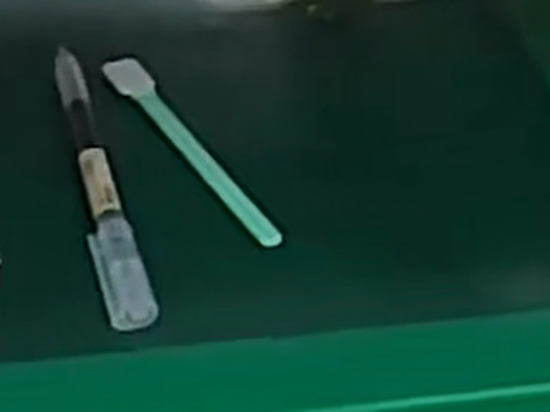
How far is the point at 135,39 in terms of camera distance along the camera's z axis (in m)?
0.597

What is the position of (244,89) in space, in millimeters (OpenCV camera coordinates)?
(-14, -52, 594)

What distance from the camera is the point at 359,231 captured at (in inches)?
22.40

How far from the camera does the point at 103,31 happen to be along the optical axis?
0.597m

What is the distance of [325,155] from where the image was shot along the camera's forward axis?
1.911ft

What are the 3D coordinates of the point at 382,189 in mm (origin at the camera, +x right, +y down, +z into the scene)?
(46, -7, 567)

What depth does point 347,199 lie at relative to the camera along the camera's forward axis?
575 millimetres

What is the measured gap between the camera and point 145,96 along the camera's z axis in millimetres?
482

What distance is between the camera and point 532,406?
0.397m

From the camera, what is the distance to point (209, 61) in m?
0.598

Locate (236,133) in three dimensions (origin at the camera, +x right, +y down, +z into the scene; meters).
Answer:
(-0.017, -0.033, 0.592)

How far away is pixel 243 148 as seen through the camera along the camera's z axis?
0.591 metres
